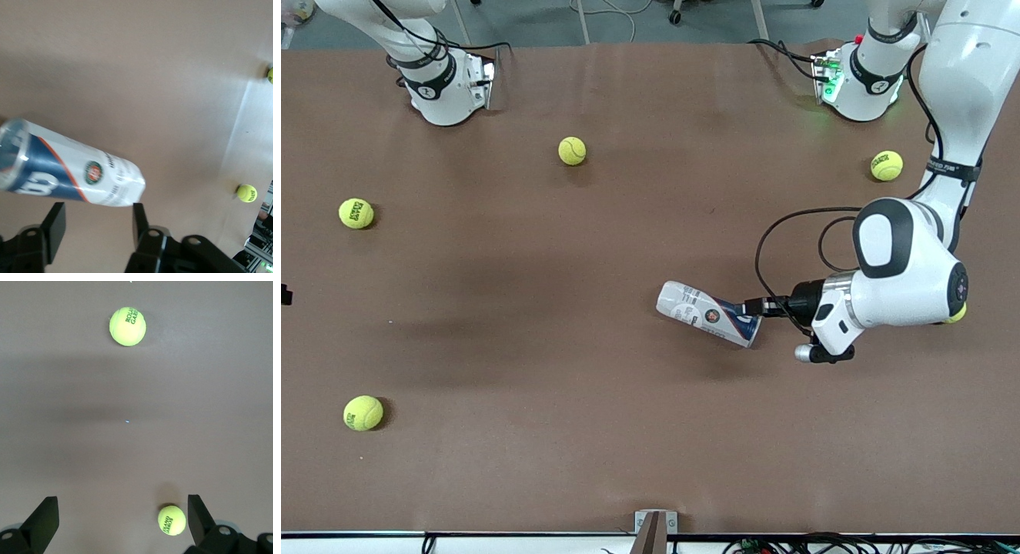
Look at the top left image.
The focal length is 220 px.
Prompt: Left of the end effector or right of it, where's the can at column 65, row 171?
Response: Left

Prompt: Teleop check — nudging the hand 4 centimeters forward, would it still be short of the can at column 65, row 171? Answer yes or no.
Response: Yes

